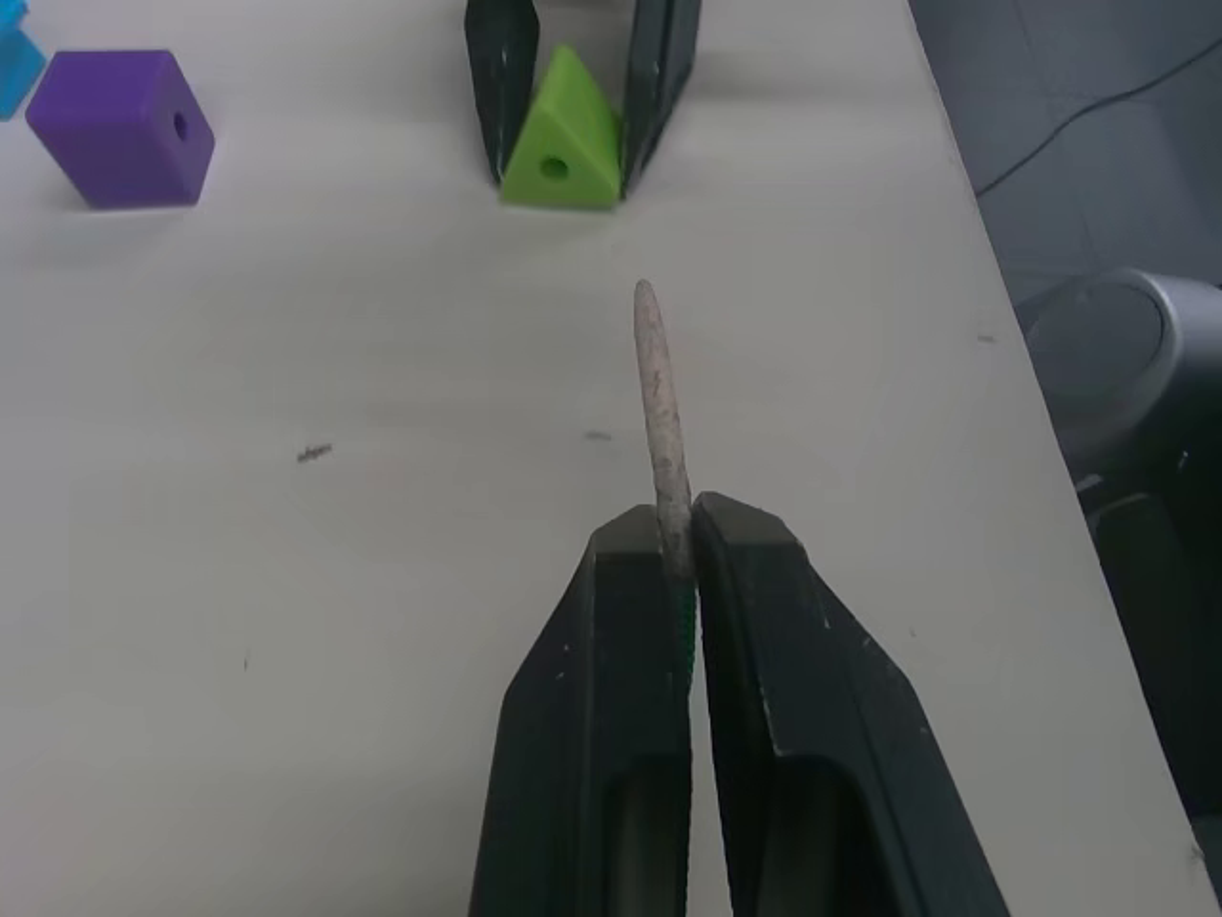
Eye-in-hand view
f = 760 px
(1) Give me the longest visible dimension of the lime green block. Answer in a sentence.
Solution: It measures roughly 0.039 m.
